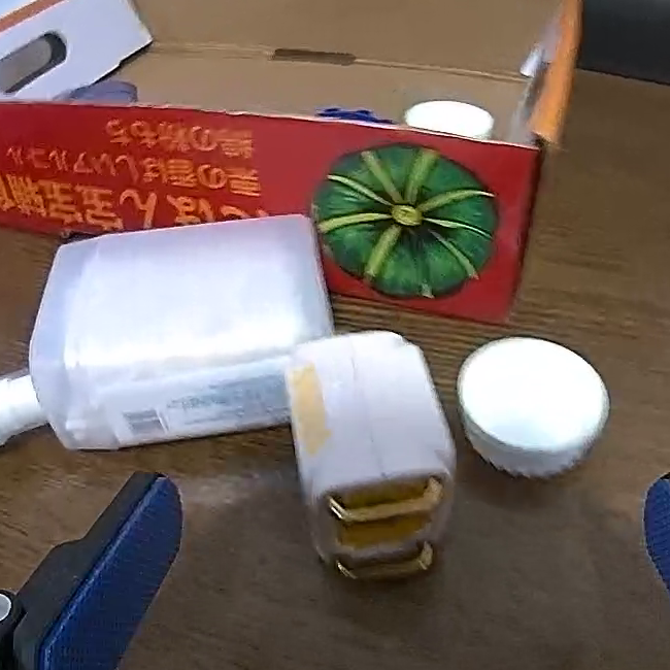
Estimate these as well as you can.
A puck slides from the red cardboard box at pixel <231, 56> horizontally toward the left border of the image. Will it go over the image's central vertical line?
no
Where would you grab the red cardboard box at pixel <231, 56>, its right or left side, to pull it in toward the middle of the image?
right
